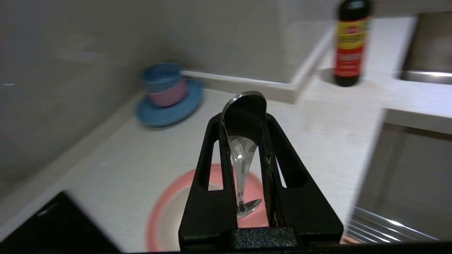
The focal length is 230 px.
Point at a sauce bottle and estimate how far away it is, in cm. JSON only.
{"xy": [349, 42], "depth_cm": 45.3}
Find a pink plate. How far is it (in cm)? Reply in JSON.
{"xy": [169, 205], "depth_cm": 40.0}
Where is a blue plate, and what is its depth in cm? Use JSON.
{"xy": [169, 109], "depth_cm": 64.2}
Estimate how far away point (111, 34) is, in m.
0.605
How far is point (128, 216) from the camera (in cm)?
42.4
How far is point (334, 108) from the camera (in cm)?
49.0
